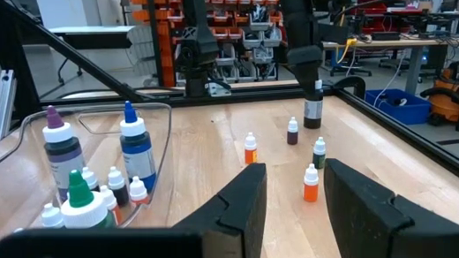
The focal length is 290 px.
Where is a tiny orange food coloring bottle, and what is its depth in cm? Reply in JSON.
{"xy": [311, 178], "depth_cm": 35.2}
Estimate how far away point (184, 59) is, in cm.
66.3
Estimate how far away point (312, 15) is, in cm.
49.9
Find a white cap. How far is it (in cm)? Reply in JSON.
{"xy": [51, 216], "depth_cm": 26.1}
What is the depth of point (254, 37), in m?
2.123
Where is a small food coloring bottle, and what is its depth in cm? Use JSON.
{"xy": [320, 141], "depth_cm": 42.4}
